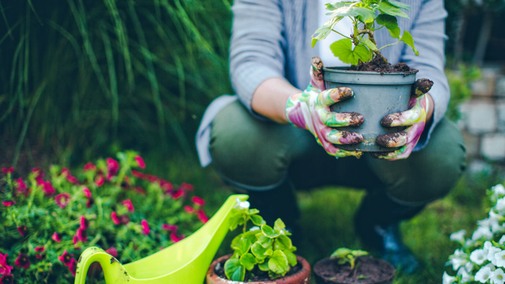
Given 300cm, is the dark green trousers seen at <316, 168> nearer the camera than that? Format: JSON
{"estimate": true}
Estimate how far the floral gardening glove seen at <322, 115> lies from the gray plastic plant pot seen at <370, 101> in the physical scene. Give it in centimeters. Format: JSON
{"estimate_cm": 7.7}
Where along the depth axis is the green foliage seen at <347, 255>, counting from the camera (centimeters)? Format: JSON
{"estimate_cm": 101.8}
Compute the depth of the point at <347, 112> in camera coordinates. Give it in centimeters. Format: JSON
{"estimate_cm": 89.1}
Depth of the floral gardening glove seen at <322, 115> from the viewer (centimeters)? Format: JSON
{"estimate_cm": 90.5}
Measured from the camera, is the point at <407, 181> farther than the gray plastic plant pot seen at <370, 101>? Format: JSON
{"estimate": true}
